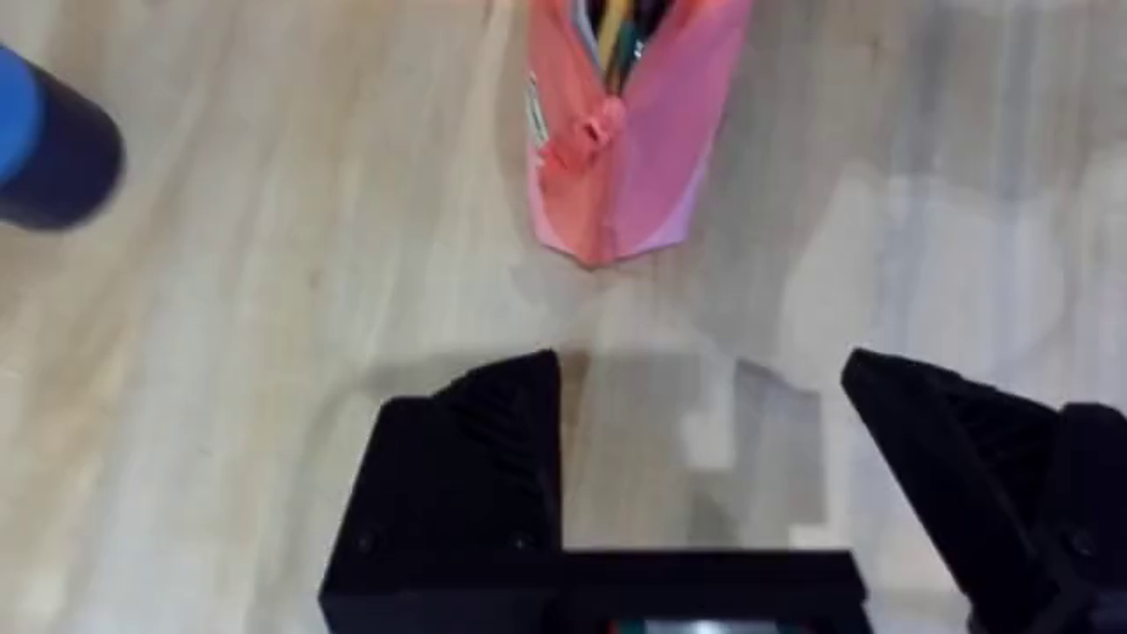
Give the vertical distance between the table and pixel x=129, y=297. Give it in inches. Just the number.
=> 0.0
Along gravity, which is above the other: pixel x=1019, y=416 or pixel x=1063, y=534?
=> pixel x=1063, y=534
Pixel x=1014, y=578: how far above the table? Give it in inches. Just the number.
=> 8.2
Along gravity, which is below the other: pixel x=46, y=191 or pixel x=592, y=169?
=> pixel x=46, y=191
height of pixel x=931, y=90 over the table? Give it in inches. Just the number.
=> 0.0
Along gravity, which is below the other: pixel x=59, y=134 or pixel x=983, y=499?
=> pixel x=59, y=134
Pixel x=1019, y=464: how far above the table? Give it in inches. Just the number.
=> 7.7
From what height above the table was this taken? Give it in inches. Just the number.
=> 12.8
